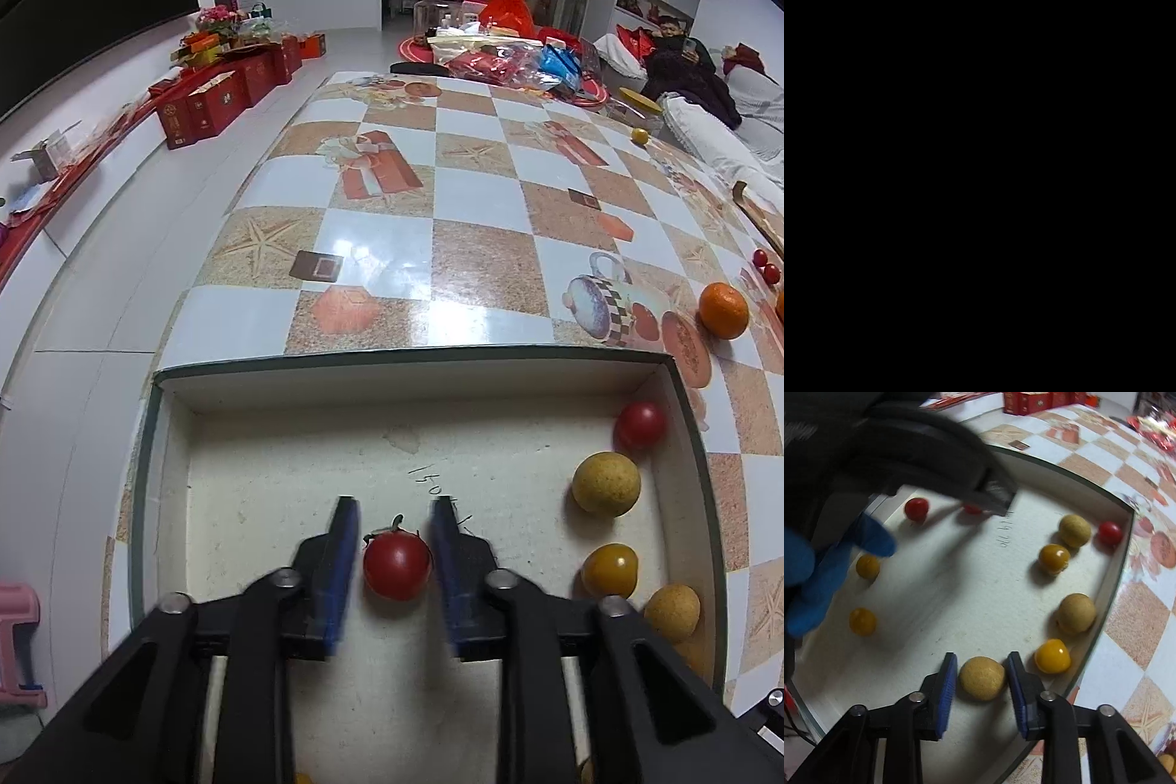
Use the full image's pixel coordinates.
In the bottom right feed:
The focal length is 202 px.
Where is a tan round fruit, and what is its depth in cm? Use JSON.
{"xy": [982, 678], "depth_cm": 10.5}
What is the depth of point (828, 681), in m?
0.136
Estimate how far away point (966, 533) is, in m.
0.158
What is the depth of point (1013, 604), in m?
0.138
